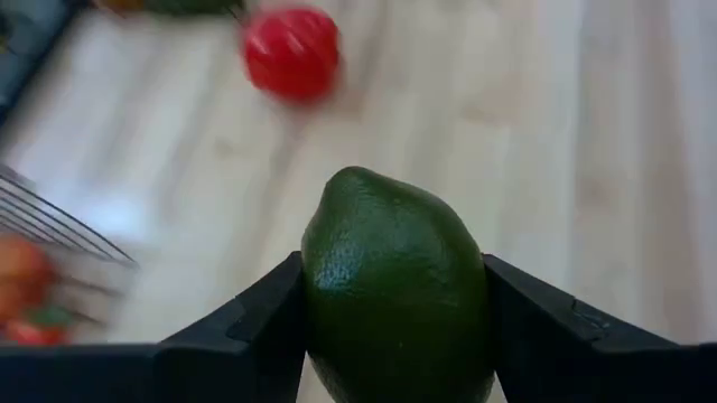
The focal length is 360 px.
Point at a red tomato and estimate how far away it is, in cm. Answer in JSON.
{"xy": [292, 34], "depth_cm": 29.0}
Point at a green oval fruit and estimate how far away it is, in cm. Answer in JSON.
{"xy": [397, 297], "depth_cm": 7.9}
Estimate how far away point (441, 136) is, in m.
0.305
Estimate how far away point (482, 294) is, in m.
0.087
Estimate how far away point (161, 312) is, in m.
0.294
